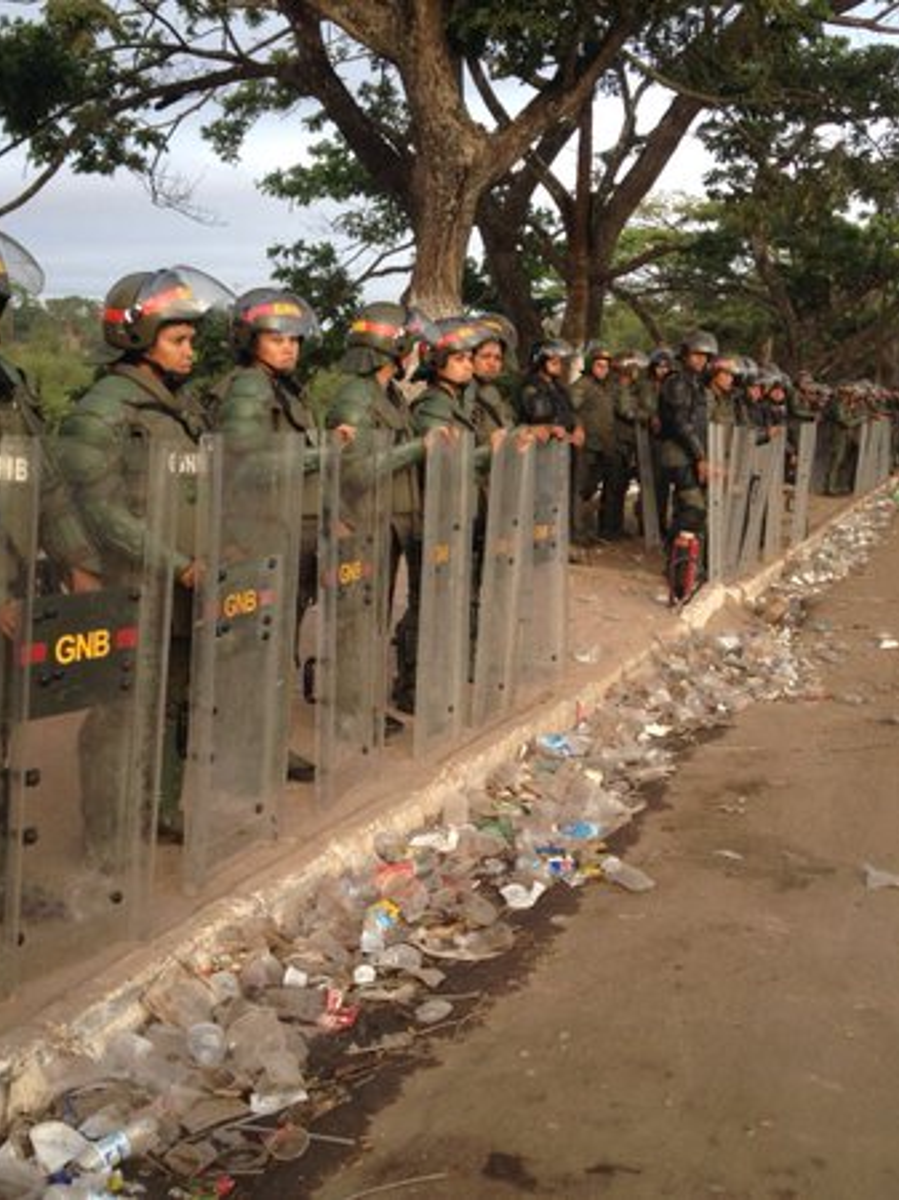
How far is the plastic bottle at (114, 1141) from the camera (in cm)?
293.8
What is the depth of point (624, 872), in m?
4.742
